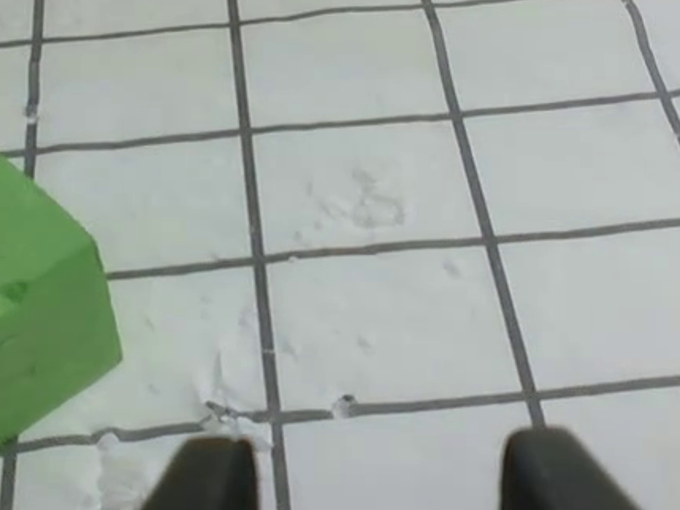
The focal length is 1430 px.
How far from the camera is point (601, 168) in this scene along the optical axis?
306 mm

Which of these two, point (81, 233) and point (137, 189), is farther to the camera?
point (137, 189)

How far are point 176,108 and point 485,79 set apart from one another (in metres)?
0.071

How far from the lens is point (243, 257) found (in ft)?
0.953

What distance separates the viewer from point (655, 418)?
26.1 centimetres

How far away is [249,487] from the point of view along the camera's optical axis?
0.109 m

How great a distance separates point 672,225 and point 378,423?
0.255 ft

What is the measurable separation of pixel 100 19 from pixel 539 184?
0.117 meters

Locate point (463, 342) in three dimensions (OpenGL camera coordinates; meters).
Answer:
(0.023, -0.017, -0.274)

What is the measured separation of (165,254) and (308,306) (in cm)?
3.3

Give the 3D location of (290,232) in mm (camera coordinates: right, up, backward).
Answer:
(-10, 5, -295)

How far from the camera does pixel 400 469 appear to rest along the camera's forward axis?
0.836 feet

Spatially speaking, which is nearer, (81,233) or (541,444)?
(541,444)

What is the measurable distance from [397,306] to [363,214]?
1.01 inches

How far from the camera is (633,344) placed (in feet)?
0.896

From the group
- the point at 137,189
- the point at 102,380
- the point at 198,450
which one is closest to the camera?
the point at 198,450

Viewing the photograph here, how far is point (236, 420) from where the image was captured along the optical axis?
26.2 cm

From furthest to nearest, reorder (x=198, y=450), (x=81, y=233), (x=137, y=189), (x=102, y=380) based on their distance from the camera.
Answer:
(x=137, y=189) > (x=102, y=380) > (x=81, y=233) > (x=198, y=450)

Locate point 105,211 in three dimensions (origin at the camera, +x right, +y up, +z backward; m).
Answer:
(-0.049, 0.009, -0.300)

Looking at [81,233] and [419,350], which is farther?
[419,350]

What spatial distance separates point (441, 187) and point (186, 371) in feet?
0.229

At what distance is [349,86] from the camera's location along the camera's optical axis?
0.326 m

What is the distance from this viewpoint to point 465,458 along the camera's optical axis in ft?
0.840
